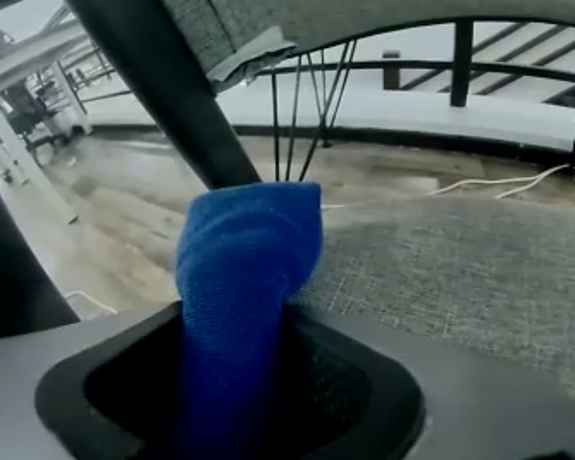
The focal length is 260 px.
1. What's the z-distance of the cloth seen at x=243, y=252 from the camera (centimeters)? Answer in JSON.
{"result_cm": 10.3}
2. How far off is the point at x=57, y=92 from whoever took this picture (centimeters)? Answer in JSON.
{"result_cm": 144.6}
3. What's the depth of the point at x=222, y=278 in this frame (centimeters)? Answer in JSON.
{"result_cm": 10.0}
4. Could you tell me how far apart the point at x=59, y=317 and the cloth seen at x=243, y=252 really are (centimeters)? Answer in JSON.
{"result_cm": 8.7}
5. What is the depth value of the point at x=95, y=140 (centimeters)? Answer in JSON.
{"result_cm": 155.7}
